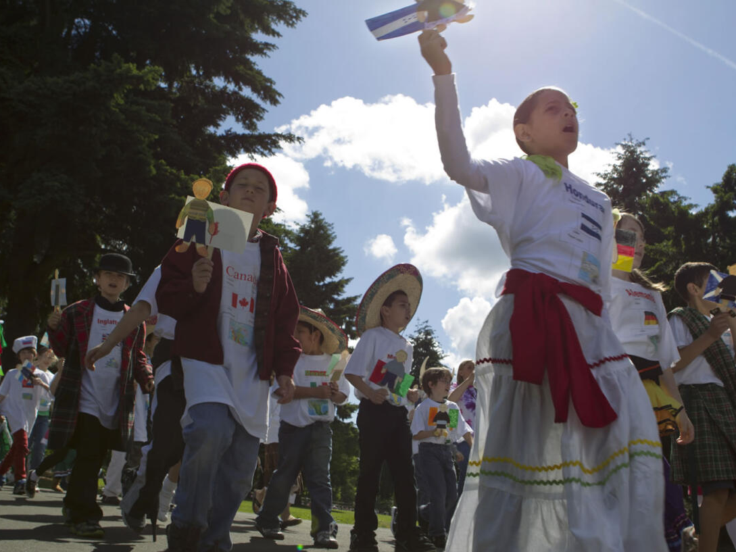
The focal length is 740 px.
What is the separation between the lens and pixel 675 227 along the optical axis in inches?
987

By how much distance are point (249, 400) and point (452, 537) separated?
4.58 ft

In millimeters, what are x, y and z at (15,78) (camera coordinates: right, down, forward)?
(-8065, -4537, 17038)

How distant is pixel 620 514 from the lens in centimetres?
239

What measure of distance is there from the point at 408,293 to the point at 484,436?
4.42m

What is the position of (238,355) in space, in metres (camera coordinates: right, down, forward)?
(-0.65, 0.40, 3.70)

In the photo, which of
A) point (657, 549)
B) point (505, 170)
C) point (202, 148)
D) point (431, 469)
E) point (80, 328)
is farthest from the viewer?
point (202, 148)

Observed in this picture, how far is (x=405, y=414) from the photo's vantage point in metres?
6.29

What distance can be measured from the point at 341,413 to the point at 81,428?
37361 millimetres

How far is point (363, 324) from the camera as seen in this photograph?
22.4 ft

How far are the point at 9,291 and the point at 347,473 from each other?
52278 millimetres

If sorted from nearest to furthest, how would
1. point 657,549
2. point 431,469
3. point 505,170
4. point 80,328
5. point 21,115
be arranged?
point 657,549
point 505,170
point 80,328
point 431,469
point 21,115

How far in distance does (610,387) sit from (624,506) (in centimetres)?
41

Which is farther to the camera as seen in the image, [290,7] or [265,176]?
[290,7]

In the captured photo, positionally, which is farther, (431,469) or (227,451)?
(431,469)

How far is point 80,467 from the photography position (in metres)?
5.73

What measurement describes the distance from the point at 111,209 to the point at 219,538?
15.8 metres

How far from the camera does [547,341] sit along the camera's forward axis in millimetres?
2631

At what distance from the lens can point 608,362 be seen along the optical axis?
266 centimetres

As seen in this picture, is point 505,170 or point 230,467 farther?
point 230,467

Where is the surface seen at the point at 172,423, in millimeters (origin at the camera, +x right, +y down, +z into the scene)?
(-1108, 833, 4185)

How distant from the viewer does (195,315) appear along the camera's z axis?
3.66 meters

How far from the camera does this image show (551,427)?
2.63m
